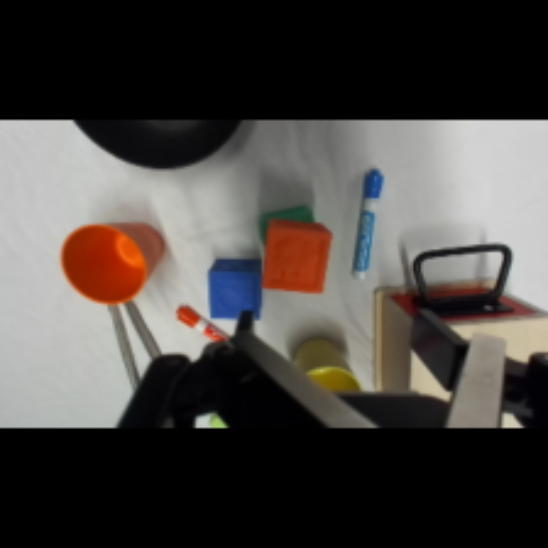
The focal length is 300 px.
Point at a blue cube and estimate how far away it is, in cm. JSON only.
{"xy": [236, 287], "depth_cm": 31.8}
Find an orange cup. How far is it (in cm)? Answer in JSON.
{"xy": [103, 262], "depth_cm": 32.7}
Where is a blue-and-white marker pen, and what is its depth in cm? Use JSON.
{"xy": [375, 179], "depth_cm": 31.6}
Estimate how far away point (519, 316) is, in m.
0.28
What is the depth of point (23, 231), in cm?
34.8
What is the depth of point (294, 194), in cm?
33.5
